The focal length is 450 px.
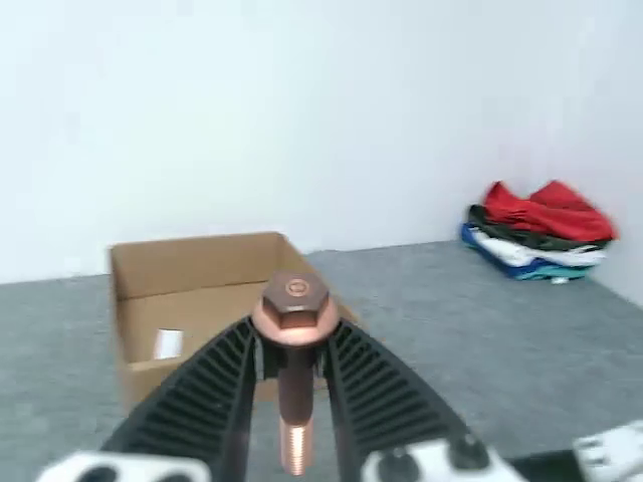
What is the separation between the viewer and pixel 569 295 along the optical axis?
66.1cm

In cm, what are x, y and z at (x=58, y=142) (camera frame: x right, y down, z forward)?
(-25.7, -9.7, 44.7)

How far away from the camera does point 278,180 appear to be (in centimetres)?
58.0

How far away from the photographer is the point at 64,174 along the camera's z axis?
46.2 cm

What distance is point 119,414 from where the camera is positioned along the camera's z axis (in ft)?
1.156

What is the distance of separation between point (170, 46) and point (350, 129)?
0.785 feet

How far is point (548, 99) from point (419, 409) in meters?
0.790

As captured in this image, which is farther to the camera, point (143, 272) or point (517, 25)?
point (517, 25)

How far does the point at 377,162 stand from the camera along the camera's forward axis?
0.638m

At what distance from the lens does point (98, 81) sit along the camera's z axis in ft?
1.456

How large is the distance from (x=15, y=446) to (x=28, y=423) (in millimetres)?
21

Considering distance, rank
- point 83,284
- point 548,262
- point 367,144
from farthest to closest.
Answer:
point 548,262 > point 367,144 > point 83,284

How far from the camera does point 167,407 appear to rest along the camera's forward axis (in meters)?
0.084

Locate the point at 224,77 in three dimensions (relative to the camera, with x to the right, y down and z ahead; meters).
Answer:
(-0.104, -0.179, 0.496)

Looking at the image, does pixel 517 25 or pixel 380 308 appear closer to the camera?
pixel 380 308

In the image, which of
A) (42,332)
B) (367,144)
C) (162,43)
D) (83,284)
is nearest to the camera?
(42,332)

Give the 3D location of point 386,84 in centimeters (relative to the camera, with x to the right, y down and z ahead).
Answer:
(8.6, -20.4, 59.1)

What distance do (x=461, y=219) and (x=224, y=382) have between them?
73.3cm

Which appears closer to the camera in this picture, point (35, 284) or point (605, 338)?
point (35, 284)

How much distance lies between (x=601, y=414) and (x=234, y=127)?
48.6cm

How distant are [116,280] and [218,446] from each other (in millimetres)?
432

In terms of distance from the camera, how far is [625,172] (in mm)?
673

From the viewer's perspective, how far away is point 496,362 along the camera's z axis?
489 mm
